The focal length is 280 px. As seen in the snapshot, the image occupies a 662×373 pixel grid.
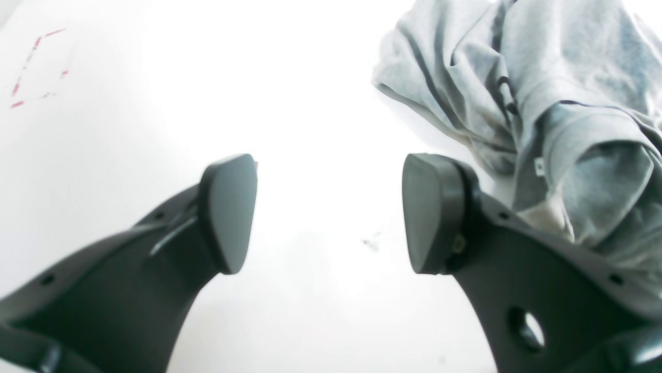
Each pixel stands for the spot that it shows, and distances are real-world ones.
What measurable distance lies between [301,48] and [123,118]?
0.213m

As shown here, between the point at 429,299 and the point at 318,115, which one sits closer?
the point at 429,299

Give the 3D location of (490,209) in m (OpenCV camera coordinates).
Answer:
(0.042, 0.006, 0.076)

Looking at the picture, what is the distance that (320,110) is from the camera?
0.291m

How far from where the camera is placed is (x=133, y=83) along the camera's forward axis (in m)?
0.329

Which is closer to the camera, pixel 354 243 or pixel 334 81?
pixel 354 243

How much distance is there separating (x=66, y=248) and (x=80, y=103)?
0.606 feet

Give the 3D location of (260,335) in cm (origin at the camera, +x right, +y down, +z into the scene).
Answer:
(-5.3, 10.2, 19.4)

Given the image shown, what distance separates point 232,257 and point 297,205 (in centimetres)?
15.0

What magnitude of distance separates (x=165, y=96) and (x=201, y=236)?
1.000 ft

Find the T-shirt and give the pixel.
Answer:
[542,103]

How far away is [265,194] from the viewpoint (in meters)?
0.246

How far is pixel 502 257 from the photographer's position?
2.74 inches

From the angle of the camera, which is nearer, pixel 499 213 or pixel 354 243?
pixel 499 213

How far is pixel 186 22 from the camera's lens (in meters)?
0.386

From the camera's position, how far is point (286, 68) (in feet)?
1.068

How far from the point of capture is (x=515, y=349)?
0.066 m

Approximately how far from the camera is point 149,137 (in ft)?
0.939
